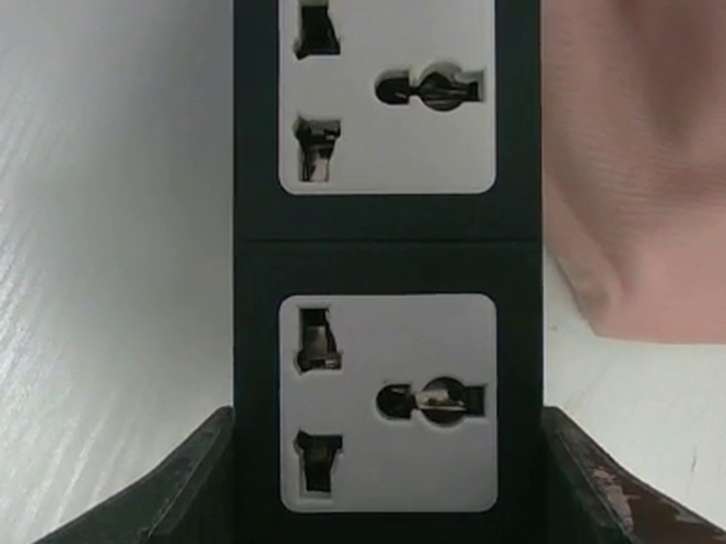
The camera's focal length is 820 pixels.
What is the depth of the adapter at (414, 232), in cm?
12.4
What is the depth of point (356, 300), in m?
0.122
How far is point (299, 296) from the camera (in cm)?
12.2
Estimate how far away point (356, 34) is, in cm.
12.1
